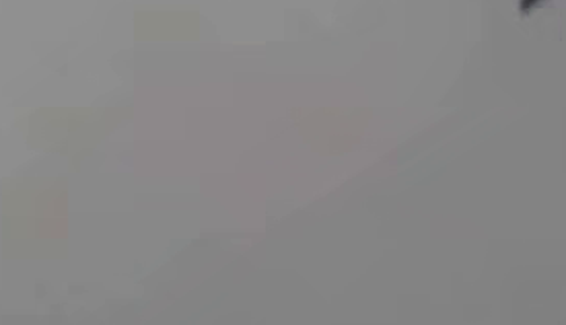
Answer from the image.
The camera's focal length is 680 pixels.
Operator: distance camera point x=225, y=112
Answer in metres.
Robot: 0.609
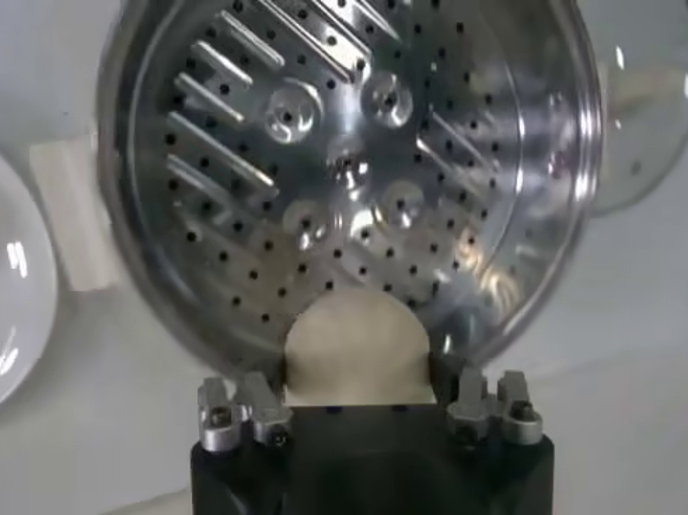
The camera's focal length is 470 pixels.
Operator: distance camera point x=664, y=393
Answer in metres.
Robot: 0.562
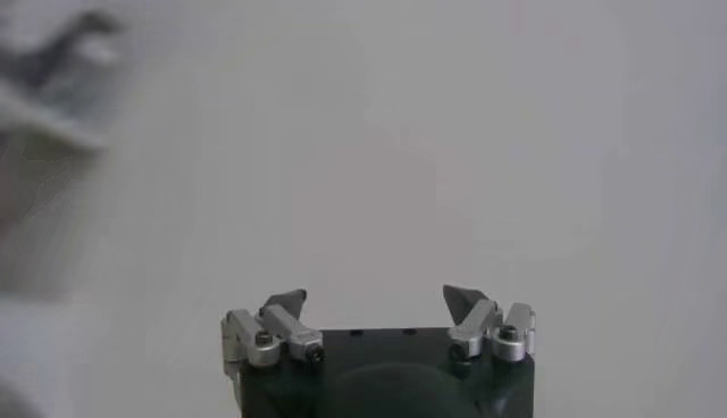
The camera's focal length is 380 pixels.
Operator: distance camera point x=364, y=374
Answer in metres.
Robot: 0.137
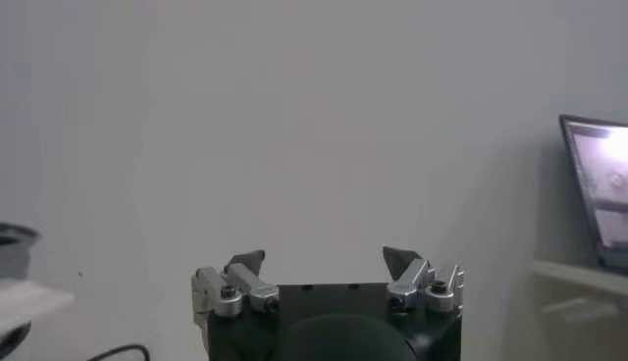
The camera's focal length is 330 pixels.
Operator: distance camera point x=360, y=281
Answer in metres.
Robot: 0.570
